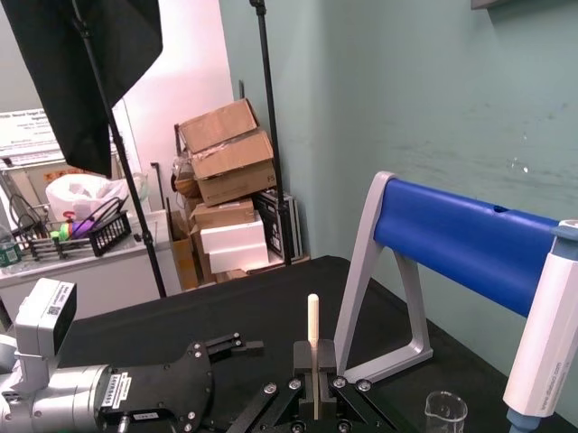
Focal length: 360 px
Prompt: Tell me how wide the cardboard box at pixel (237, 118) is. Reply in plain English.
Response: 5.6 inches wide.

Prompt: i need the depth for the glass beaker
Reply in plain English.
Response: Roughly 14.9 inches.

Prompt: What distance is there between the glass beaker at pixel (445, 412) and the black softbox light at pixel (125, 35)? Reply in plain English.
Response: About 45.8 inches apart.

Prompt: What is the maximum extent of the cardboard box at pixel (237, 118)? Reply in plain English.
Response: Around 13.8 inches long.

